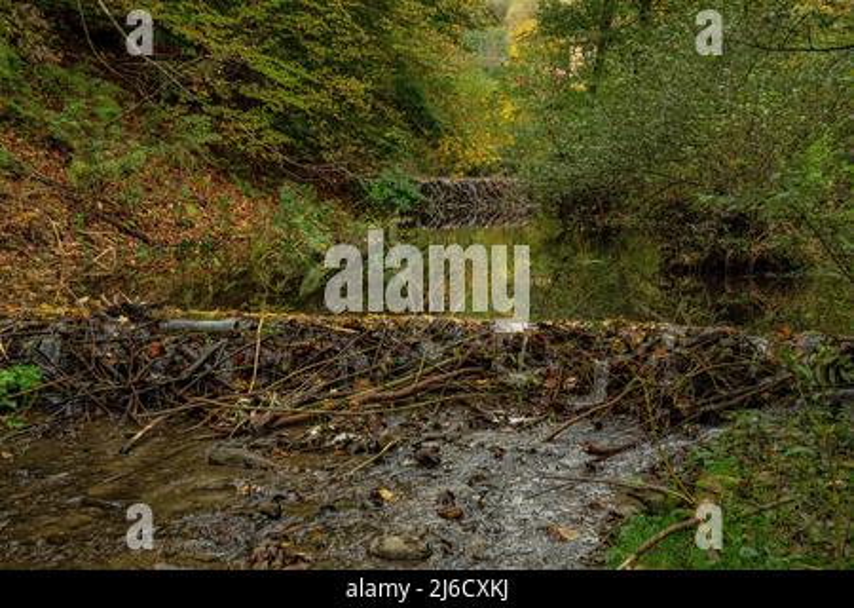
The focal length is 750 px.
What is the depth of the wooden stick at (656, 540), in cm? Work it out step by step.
Edges: (616, 568), (695, 517)
True span: about 44.6 cm
Span in the image = sqrt((695 - 616)^2 + (568 - 517)^2) = 94 px
Distance = focal length * true span / span in the image = 750 * 44.6 / 94 = 355.9 cm
